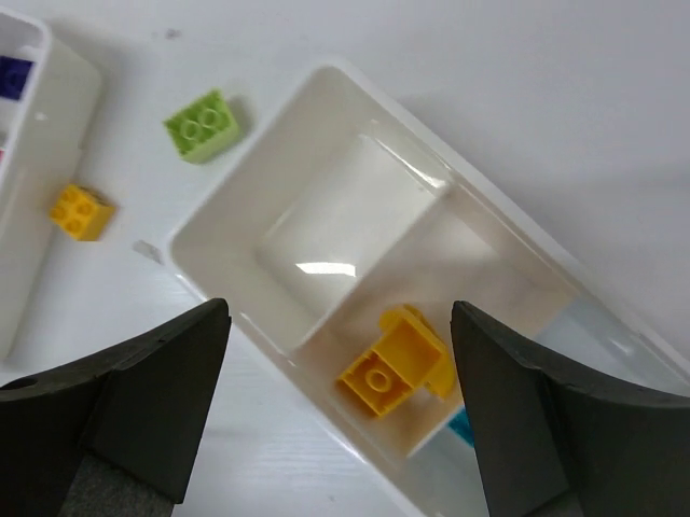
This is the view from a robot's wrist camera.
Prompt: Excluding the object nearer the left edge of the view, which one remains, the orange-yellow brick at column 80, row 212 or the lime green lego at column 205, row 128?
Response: the lime green lego

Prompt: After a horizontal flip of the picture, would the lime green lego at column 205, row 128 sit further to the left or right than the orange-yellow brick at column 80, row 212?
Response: left

